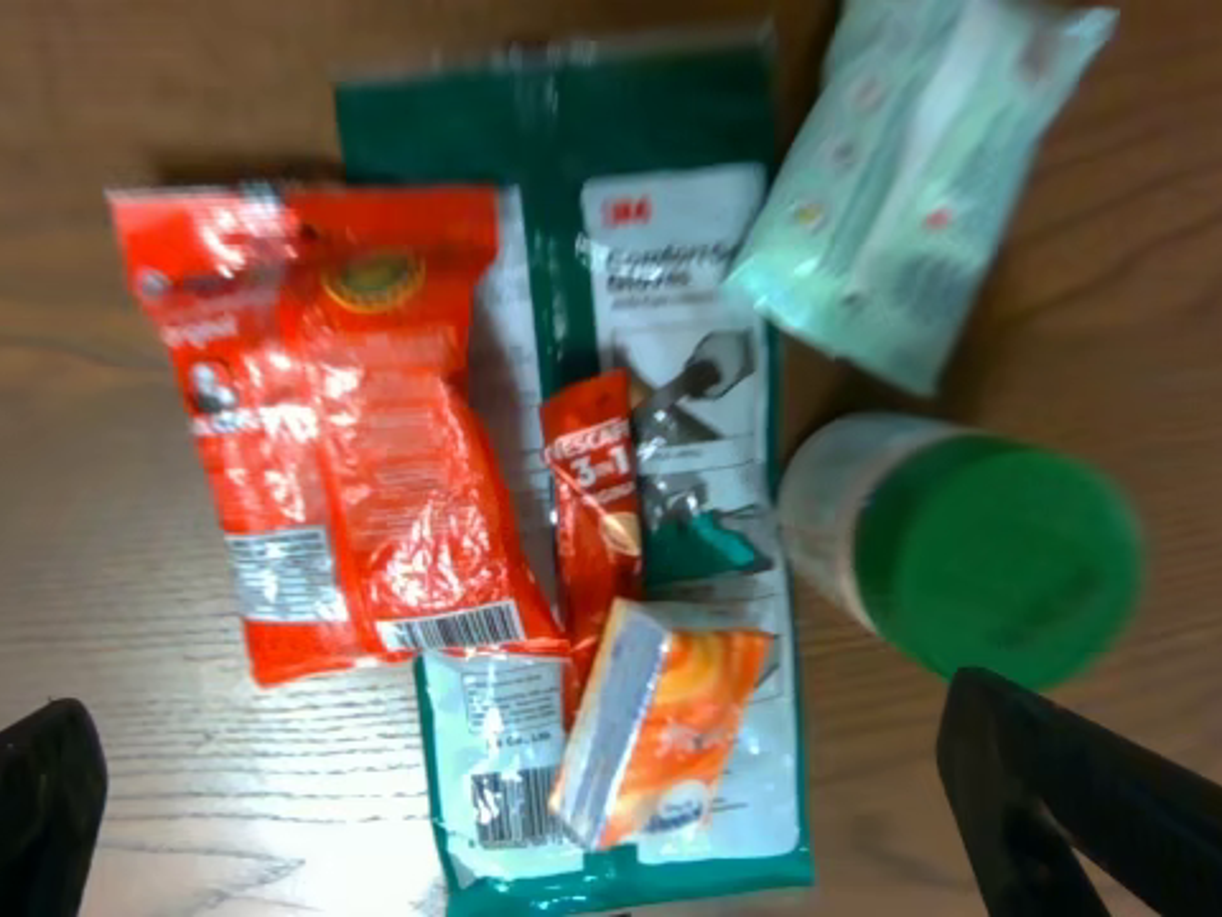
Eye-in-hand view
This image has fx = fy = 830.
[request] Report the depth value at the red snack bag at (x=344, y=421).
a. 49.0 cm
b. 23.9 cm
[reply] b
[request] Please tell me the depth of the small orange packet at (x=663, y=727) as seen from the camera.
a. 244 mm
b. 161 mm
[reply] a
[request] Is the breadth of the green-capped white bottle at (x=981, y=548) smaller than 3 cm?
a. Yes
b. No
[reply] b
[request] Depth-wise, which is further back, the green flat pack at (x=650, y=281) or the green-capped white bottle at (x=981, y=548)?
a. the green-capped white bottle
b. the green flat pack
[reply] b
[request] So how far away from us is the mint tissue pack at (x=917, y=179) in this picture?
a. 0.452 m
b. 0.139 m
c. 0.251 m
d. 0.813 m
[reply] c
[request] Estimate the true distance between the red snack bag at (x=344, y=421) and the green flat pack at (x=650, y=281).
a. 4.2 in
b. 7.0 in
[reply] a
